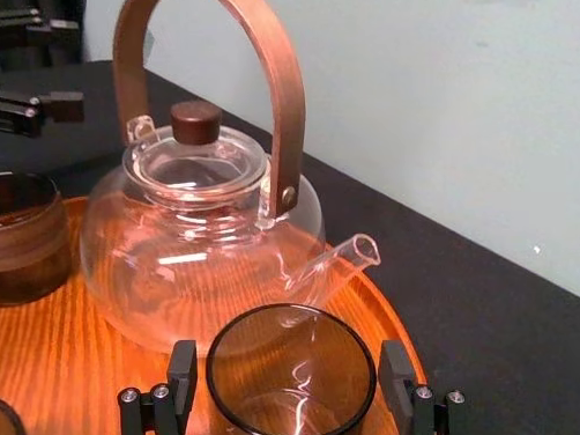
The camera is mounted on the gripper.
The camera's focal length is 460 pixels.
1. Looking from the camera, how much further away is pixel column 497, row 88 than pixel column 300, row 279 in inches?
Looks like 3.9 inches.
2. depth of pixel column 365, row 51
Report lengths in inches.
It's roughly 15.9 inches from the lens.
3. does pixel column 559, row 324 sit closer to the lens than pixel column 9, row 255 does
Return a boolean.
false
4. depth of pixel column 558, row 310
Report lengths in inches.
It's roughly 12.0 inches from the lens.
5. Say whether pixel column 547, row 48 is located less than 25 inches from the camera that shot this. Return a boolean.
true
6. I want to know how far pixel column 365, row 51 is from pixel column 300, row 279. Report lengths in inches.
Straight line: 10.1 inches.
